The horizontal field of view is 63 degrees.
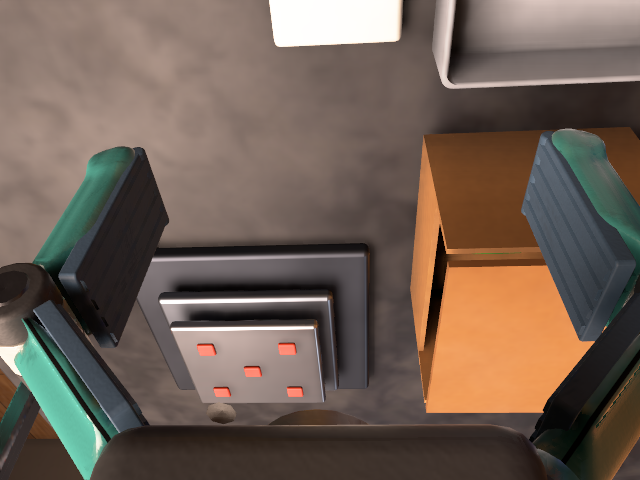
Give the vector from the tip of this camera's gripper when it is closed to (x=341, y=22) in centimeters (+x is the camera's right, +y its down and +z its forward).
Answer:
(0.5, -8.3, 10.2)

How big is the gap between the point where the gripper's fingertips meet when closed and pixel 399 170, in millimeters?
177

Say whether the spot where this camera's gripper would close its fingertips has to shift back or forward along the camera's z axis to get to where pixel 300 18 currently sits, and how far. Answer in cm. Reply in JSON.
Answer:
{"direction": "forward", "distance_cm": 10.1}

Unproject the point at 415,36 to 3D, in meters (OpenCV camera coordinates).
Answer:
(0.046, -0.098, 0.251)

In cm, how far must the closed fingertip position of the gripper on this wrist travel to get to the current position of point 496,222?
12.3

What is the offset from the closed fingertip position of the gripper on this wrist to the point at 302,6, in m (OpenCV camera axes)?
(-0.013, -0.088, 0.098)

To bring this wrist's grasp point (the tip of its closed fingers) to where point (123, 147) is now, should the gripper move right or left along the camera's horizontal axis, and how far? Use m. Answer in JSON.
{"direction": "left", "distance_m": 0.054}

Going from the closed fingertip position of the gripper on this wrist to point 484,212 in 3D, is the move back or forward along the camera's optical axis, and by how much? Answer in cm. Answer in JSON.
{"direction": "forward", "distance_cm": 10.3}

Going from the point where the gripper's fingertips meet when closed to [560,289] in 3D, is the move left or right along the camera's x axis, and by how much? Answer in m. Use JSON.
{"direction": "right", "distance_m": 0.048}

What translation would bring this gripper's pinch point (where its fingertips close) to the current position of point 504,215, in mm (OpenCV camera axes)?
(79, 5, 101)

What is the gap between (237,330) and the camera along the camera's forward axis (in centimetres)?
34.5

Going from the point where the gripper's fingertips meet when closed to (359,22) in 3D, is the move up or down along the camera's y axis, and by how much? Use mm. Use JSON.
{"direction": "up", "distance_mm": 83}

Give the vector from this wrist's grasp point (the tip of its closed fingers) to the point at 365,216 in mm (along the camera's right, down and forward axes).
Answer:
(24, 1, 196)

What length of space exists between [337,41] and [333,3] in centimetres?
1.7

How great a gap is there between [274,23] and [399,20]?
57mm

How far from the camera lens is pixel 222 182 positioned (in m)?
0.32

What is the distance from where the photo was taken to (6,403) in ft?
7.76

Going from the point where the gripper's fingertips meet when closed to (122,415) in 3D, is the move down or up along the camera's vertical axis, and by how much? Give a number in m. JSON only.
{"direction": "down", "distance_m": 0.043}

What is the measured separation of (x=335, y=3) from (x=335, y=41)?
0.02 metres

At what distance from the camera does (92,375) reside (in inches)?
3.23
